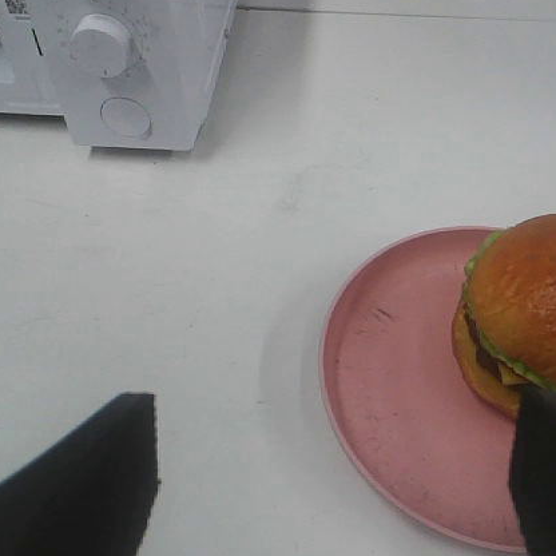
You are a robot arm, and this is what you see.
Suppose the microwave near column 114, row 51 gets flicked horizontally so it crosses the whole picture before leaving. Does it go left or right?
Right.
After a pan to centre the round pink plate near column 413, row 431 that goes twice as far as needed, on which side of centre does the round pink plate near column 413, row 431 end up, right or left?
Left.
